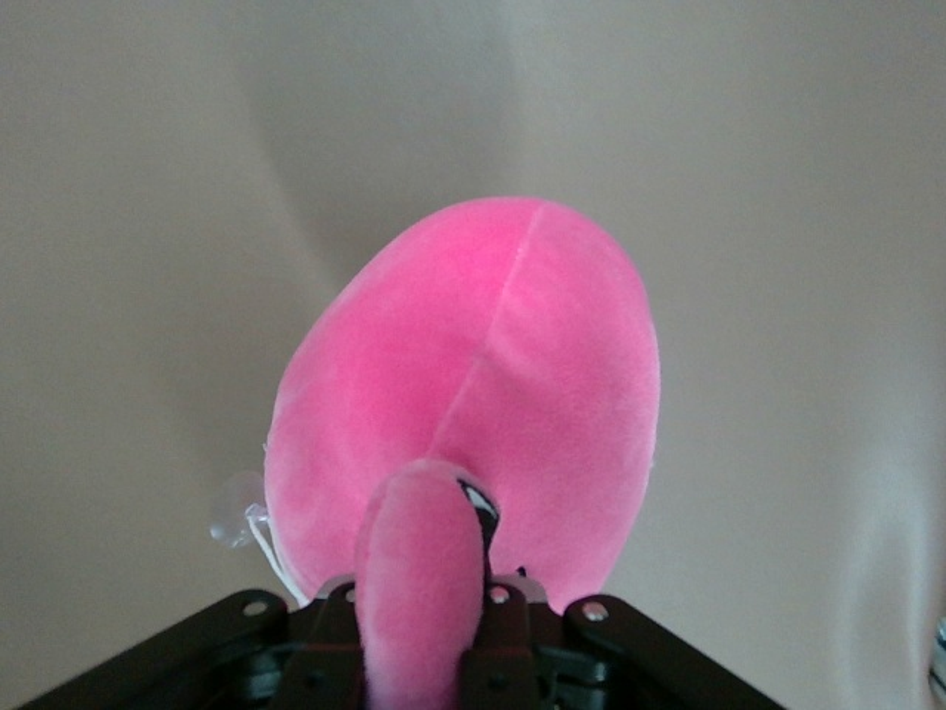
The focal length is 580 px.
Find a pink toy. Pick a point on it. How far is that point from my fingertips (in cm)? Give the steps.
Where the fingertips would meet: at (441, 578), depth ≈ 16.4 cm
Pink toy: at (484, 355), depth ≈ 18.7 cm
Ahead = object depth − fingertip depth = 18.7 − 16.4 = 2.3 cm
Right of the fingertips ≈ 1.2 cm
Down from the fingertips ≈ -6.4 cm
Total distance = √(ahead² + right² + down²) = √(2.3² + 1.2² + (-6.4)²) = 6.9 cm
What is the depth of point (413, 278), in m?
0.20
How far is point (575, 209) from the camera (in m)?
0.37
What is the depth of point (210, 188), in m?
0.37
